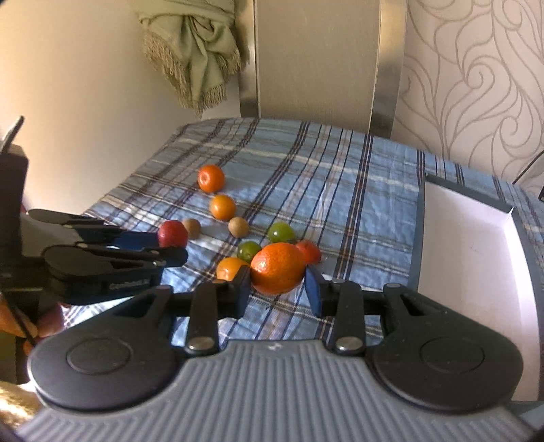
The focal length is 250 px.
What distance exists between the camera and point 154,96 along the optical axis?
0.53 m

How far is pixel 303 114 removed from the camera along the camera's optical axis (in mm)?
580

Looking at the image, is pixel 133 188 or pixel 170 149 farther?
pixel 170 149

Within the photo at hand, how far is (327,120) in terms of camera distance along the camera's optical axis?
0.56 meters

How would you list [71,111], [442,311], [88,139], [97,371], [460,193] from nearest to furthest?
[97,371] < [442,311] < [460,193] < [71,111] < [88,139]

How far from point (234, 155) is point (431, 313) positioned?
414 millimetres

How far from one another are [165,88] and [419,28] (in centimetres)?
62.5

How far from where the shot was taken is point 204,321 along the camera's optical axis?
6.6 centimetres

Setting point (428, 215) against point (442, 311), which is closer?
point (442, 311)

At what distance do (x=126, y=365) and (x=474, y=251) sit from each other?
1.160ft

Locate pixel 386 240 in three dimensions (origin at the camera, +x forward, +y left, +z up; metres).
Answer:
(0.275, -0.129, -0.037)

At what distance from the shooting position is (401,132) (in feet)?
1.79

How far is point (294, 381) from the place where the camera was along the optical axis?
0.145 ft

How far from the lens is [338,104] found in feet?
1.74

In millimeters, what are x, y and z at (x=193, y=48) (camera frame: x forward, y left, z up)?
(460, 183, 357)

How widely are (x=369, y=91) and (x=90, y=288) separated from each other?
0.57 m

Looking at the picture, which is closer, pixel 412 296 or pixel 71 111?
pixel 412 296

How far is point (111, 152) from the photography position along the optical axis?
48.9cm

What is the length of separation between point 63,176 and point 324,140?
550 millimetres

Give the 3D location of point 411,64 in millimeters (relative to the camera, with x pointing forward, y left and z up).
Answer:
(436, -302, 323)

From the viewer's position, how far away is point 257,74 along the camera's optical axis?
0.56 metres

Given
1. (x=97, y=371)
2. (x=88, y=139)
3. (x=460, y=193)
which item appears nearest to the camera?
(x=97, y=371)

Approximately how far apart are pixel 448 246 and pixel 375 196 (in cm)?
12.8
